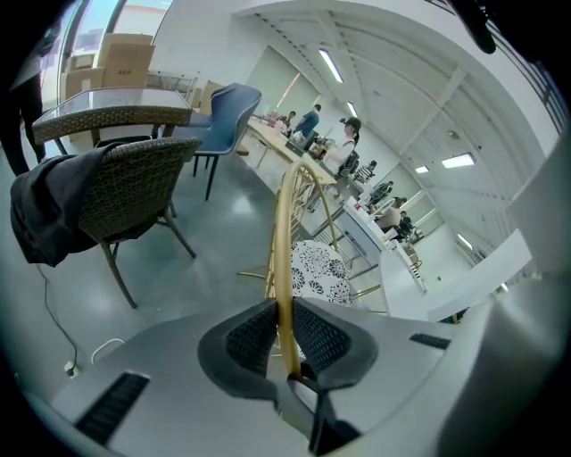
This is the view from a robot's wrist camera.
What's the 3D distance pixel (x=186, y=284) to pixel (x=285, y=239), in mm? Digits only.
740

Estimate the depth separation of pixel (x=389, y=257) relative to pixel (x=285, y=239). [mm] Digits only.
312

Please identify which of pixel (x=253, y=234) and pixel (x=394, y=211) is nearest the camera.
pixel (x=253, y=234)

Can you tell me which is farther away, pixel (x=306, y=294) or pixel (x=186, y=284)?
pixel (x=186, y=284)

How much is the distance from pixel (x=163, y=274) to pixel (x=389, y=257), in mm? Digits only.
1023

How far is pixel (x=163, y=274) from where the picture was taken, in mm? Digits only.
534

Please give distance of pixel (x=306, y=294) from pixel (x=394, y=211). [mm] Digits only.
2133

